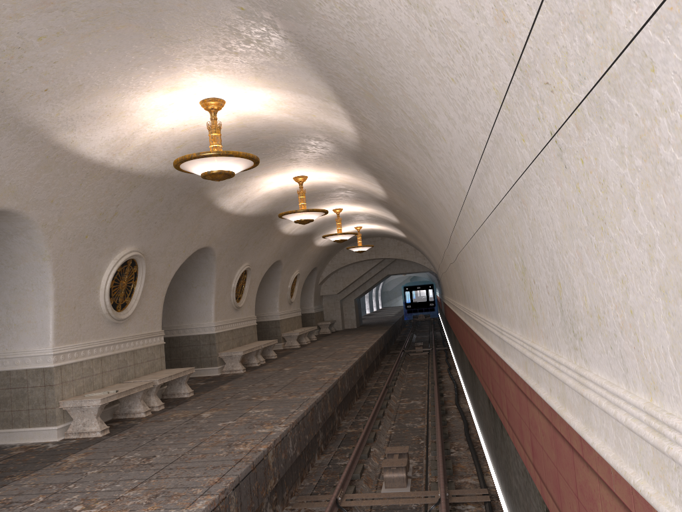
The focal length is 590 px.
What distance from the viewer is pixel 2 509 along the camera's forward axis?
511 cm

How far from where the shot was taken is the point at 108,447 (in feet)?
23.4

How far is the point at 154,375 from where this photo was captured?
10201 mm

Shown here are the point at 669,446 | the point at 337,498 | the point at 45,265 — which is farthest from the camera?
the point at 45,265

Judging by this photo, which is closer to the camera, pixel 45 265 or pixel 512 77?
pixel 512 77

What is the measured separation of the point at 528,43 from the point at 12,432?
8515 millimetres

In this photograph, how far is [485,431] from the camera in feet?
30.2

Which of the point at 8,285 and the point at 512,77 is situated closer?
the point at 512,77

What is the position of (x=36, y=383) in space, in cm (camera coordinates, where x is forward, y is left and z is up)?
(791, 408, -170)

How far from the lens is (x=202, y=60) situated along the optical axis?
582 cm

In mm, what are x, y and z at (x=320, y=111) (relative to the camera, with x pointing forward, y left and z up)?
(6914, 238, 1688)

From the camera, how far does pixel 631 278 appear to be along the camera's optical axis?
57.0 inches

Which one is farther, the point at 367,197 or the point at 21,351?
the point at 367,197

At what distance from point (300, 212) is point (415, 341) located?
21455 millimetres

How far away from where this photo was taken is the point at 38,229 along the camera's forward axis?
7225 millimetres

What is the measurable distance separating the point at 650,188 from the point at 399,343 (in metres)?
29.1

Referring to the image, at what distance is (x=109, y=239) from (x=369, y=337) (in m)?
13.7

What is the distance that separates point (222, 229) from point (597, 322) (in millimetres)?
11287

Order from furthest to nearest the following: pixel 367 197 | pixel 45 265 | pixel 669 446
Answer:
1. pixel 367 197
2. pixel 45 265
3. pixel 669 446

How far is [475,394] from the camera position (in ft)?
35.7

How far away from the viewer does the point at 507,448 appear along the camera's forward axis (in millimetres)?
6147

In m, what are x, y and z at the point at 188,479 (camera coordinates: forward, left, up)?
(5.49, 1.42, -2.08)

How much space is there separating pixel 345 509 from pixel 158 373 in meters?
4.65
